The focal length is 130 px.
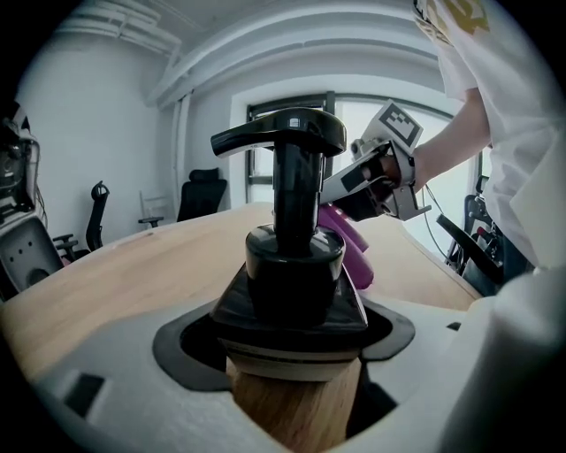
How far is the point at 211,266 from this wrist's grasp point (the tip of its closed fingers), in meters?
0.144

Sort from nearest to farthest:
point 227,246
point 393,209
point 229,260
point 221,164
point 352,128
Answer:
point 393,209 < point 229,260 < point 227,246 < point 352,128 < point 221,164

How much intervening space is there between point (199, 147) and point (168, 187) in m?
0.698

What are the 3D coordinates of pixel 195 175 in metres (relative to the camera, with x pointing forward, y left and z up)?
(1.169, 0.961, 0.530)

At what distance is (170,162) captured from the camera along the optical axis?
1252 millimetres

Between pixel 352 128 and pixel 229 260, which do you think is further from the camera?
pixel 352 128

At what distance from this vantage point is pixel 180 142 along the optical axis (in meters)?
1.116

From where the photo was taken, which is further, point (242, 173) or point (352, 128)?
point (242, 173)

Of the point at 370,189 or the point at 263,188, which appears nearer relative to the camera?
the point at 370,189

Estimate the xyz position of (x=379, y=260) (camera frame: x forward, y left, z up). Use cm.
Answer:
(21.3, -16.6, -6.1)

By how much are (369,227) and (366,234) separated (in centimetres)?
8.1

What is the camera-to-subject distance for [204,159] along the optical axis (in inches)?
50.09

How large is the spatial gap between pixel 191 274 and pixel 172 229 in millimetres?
260

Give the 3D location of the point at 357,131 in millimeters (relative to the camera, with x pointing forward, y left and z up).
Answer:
(1023, -653, 903)

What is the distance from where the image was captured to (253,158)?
1.403 meters

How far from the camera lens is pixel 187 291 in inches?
5.09

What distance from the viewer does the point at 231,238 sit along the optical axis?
284 millimetres

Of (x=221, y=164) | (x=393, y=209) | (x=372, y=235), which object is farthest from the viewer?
(x=221, y=164)

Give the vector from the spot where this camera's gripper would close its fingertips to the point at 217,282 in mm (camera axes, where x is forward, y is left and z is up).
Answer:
(42, 98, -18)

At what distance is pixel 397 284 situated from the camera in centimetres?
15.1

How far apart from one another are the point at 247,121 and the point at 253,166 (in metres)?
0.531

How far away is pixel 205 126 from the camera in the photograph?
1150mm

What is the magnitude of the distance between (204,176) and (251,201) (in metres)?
0.592

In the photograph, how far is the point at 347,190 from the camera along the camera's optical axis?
0.474 ft

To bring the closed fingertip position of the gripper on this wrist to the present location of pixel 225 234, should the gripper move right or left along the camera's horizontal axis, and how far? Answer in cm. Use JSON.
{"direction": "left", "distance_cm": 16.0}

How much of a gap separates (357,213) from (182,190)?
1558mm
